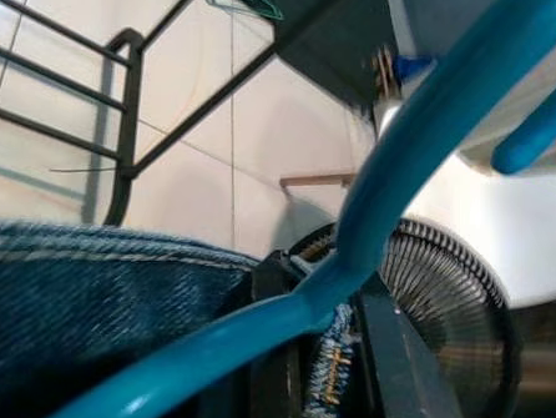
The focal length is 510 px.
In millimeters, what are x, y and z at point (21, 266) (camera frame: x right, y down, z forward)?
(-44, 10, 85)

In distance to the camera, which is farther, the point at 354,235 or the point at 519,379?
the point at 519,379

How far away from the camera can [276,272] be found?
85mm

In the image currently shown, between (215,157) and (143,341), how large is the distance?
1054mm

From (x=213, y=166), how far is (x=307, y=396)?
1073 mm

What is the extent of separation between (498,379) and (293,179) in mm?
741

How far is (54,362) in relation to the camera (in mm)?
93

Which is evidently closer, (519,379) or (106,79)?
(519,379)

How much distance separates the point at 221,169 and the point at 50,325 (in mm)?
1060

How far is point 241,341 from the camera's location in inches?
2.69

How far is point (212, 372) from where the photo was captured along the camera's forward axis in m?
0.066

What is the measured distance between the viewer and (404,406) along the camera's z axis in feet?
0.221

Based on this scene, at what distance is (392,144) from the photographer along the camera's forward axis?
64mm

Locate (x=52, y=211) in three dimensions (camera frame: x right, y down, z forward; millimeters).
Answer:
(-374, 4, 817)

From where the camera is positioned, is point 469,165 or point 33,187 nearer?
point 33,187

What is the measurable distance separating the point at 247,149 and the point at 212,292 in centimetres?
113.9

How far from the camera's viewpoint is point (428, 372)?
7.5 cm

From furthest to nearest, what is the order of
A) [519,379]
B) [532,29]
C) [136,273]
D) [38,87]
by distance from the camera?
1. [38,87]
2. [519,379]
3. [136,273]
4. [532,29]

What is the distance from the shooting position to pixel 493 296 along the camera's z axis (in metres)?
0.604

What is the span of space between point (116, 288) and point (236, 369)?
0.125 ft

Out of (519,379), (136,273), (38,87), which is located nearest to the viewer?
(136,273)

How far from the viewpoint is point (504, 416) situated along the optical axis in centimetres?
60.6

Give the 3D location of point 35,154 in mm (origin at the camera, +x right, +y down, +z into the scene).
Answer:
(-412, -93, 830)
